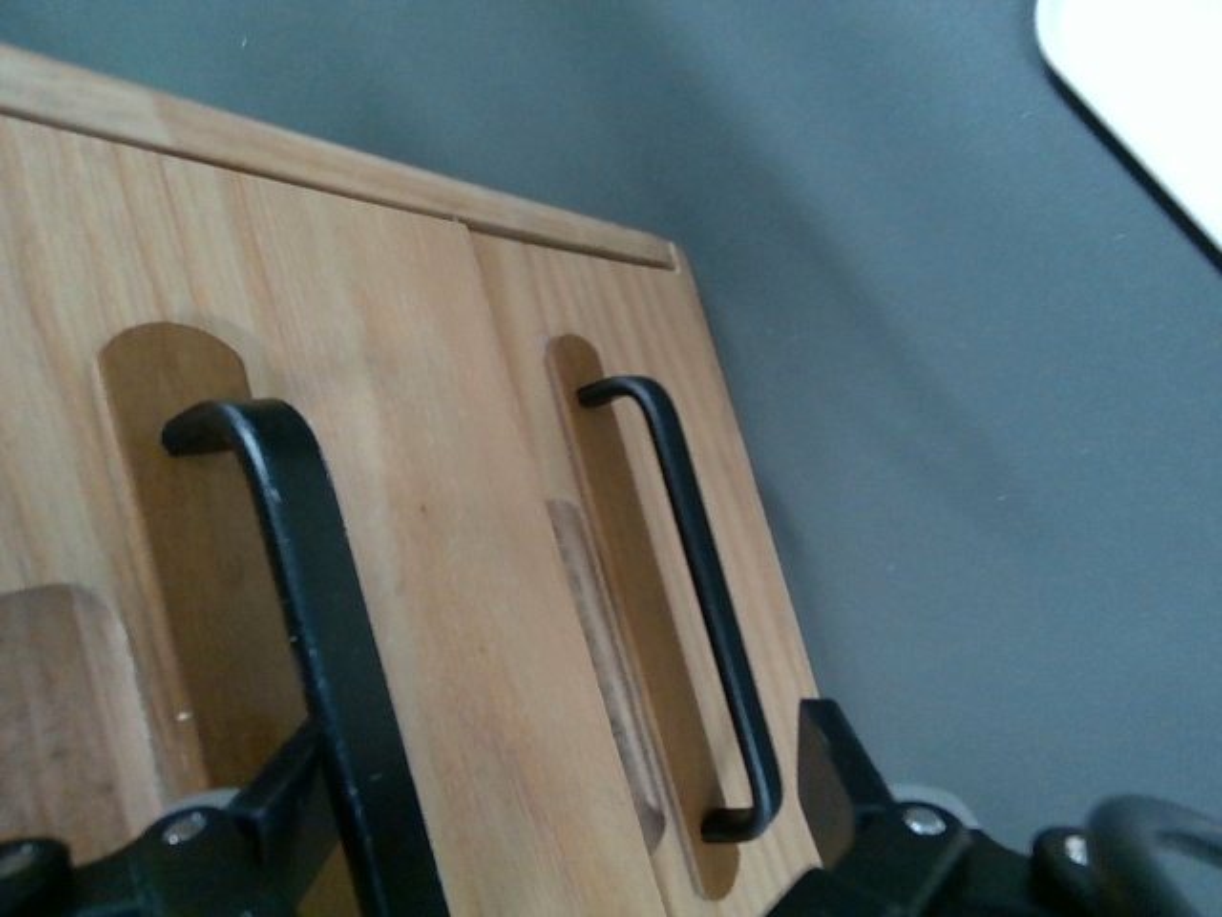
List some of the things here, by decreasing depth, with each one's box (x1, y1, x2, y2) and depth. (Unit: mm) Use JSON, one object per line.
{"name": "white rectangular object", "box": [1035, 0, 1222, 248], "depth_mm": 271}
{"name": "wooden cabinet", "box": [0, 50, 815, 917], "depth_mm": 218}

